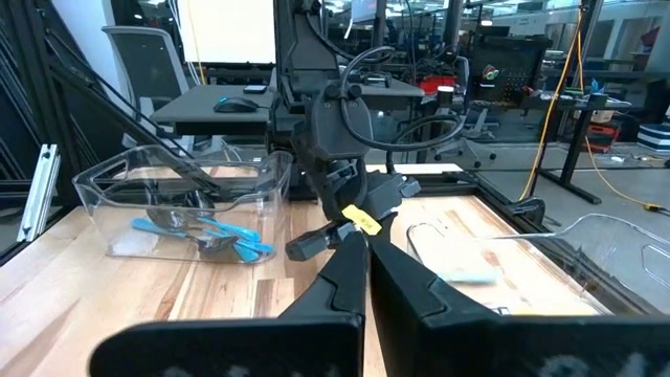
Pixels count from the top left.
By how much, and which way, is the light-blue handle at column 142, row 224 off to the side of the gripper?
left 0.264 meters
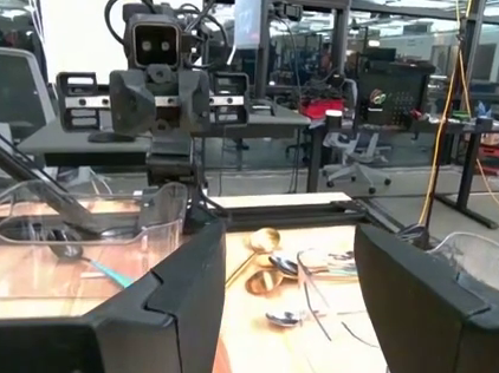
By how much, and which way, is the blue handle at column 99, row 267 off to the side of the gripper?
left 0.221 meters
